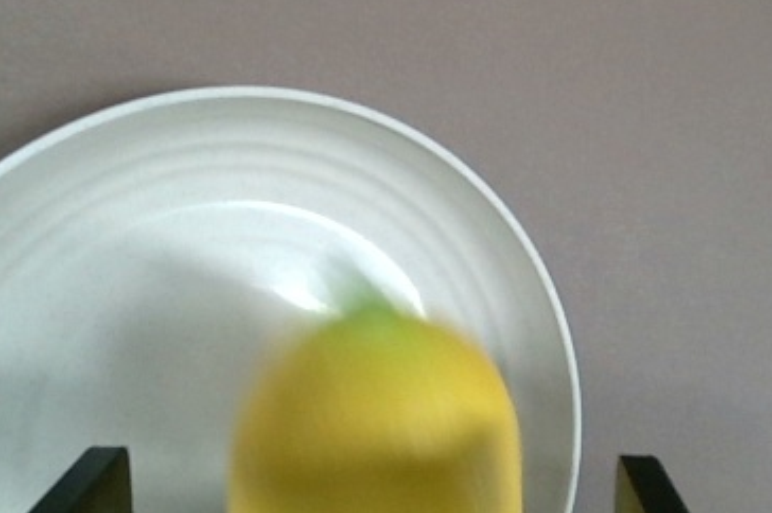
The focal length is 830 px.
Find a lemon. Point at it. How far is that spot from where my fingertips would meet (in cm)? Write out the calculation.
Where the fingertips would meet: at (375, 493), depth ≈ 16.4 cm
Lemon: at (372, 488), depth ≈ 17.0 cm
Forward = object depth − fingertip depth = 17.0 − 16.4 = 0.6 cm
Right of the fingertips ≈ -0.1 cm
Down from the fingertips ≈ 0.1 cm
Straight-line distance = √(forward² + right² + down²) = √(0.6² + (-0.1)² + 0.1²) = 0.6 cm
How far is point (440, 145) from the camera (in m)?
0.263
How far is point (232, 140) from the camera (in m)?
0.220
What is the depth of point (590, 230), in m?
0.290
